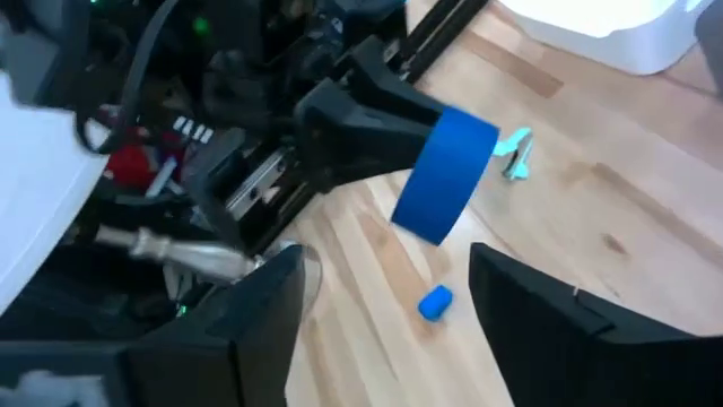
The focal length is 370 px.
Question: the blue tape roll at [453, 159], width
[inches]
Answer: 1.0

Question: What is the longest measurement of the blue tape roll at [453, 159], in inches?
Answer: 2.2

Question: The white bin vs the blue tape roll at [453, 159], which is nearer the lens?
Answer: blue tape roll

